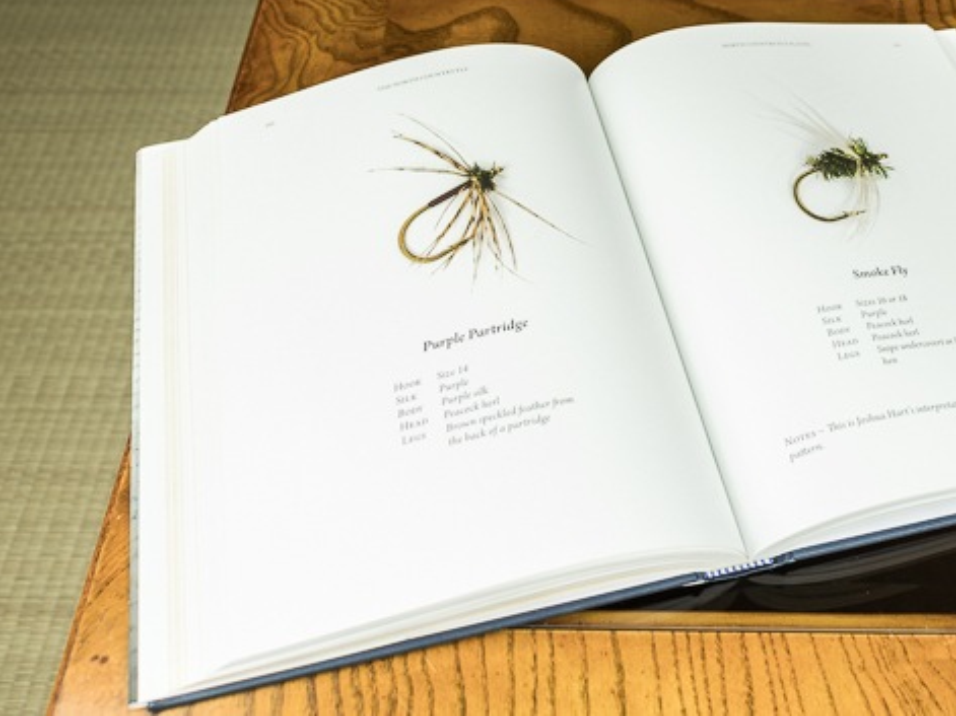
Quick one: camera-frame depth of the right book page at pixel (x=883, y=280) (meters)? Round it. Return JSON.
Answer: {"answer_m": 0.52}
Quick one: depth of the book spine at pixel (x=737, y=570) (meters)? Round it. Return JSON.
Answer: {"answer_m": 0.49}
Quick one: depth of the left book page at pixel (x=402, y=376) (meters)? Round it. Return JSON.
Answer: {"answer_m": 0.49}
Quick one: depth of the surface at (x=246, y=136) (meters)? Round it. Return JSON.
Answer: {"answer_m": 0.56}
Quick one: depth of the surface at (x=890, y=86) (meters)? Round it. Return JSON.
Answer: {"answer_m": 0.58}
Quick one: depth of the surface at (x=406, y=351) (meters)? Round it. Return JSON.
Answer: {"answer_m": 0.49}
